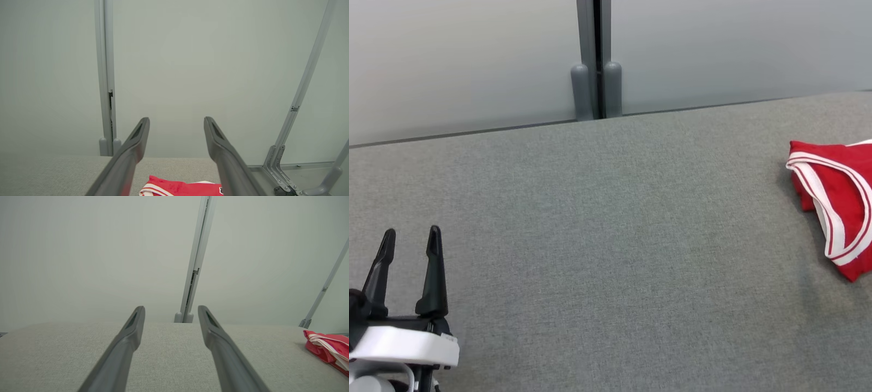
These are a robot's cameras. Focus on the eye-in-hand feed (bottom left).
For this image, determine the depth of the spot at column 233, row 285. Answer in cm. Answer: 75.3 centimeters.
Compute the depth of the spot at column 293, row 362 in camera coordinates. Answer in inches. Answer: 12.6 inches.
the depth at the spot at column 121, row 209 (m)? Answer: 0.522 meters.
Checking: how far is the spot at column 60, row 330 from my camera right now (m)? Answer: 0.315 meters.
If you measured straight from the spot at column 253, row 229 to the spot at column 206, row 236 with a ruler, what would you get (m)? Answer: 0.249 meters.
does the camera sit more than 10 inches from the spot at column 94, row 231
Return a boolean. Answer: True
